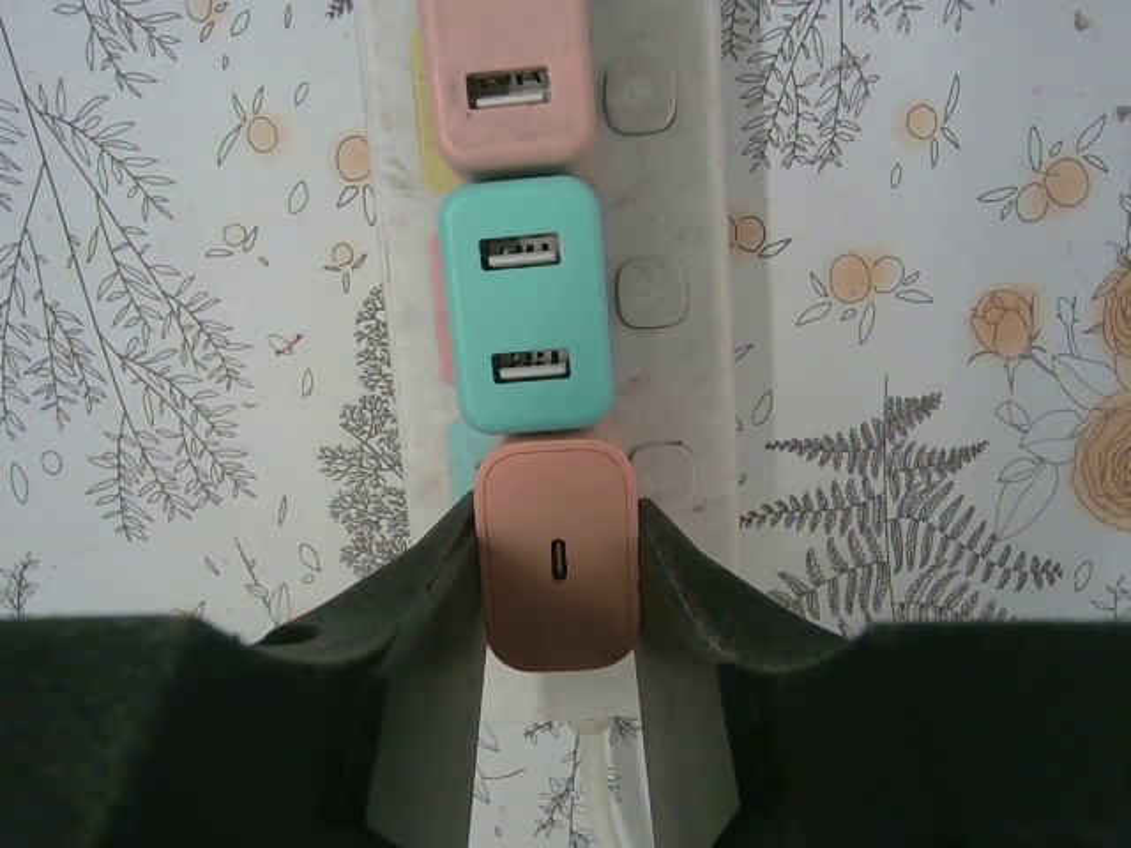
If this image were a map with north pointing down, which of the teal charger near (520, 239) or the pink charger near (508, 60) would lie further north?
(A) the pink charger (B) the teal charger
B
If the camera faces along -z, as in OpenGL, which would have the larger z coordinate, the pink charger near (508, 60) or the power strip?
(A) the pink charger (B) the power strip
A
